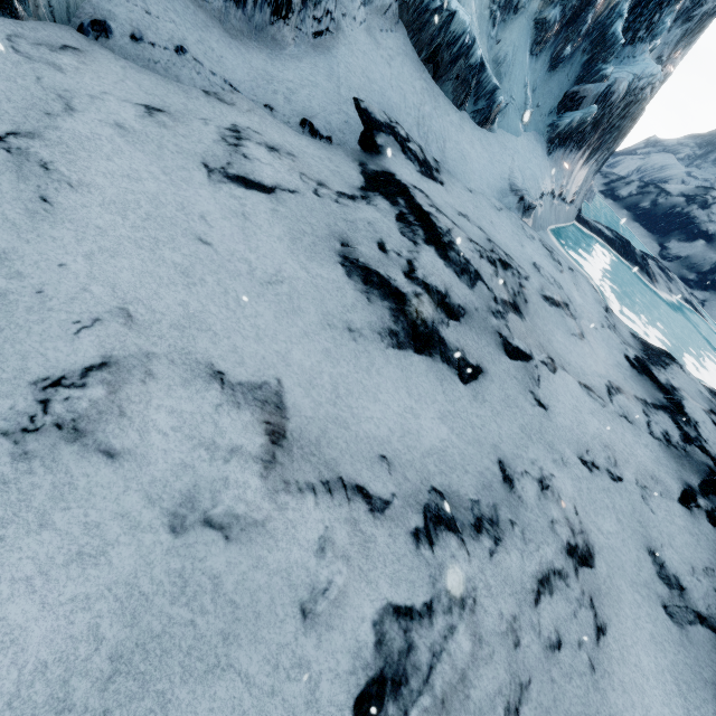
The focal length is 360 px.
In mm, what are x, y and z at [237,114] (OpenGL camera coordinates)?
(-2000, 4046, -5953)

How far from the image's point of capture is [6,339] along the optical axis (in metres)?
2.55

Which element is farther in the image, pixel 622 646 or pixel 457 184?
pixel 457 184

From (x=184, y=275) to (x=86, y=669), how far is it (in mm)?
3113

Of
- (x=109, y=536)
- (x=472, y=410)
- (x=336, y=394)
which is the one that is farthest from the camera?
(x=472, y=410)

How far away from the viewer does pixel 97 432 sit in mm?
2498

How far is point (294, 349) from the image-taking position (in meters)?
3.98

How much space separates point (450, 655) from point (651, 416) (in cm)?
775

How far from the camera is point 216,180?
4727 millimetres

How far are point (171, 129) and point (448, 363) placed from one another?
4.99 meters

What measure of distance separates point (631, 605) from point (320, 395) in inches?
192

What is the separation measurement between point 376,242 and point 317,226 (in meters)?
1.01

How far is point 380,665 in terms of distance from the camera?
253 cm

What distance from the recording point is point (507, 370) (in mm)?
5906

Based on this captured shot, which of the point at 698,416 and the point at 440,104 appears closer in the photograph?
the point at 698,416

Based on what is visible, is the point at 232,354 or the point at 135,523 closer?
the point at 135,523

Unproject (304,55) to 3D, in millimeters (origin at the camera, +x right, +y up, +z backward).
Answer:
(-1113, 6340, -7500)

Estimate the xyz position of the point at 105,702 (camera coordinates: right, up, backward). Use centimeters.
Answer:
(-132, -180, -188)

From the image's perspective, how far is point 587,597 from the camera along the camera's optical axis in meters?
4.18

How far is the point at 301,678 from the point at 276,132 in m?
7.38

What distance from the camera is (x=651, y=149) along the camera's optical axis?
68938mm

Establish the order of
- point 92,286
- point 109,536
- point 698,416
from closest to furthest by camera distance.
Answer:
1. point 109,536
2. point 92,286
3. point 698,416

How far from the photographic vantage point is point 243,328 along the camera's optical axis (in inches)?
148
